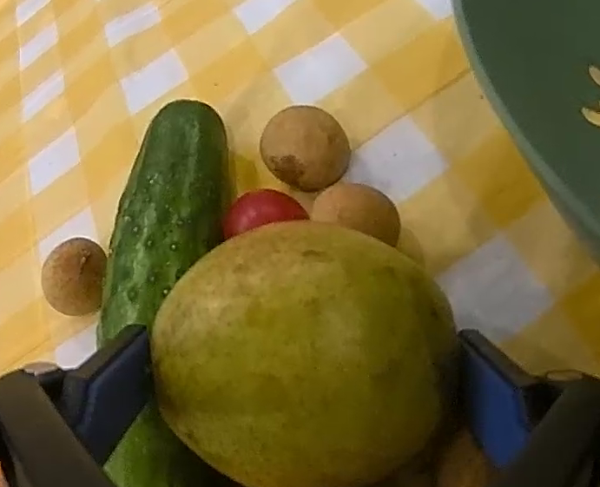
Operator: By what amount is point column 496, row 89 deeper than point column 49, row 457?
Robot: Point column 496, row 89 is 3.4 centimeters farther back.
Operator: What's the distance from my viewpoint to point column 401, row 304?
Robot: About 11.4 centimeters from the camera.
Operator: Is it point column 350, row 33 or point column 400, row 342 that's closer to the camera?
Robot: Point column 400, row 342 is nearer the lens.
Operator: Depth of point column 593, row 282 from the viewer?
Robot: It's 15.7 centimeters away.
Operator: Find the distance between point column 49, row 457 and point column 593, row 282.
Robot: 13.8 centimeters
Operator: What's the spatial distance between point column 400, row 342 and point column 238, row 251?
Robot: Roughly 3.4 centimeters.
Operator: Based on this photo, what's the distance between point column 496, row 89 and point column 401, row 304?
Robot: I'd say 4.1 centimeters.
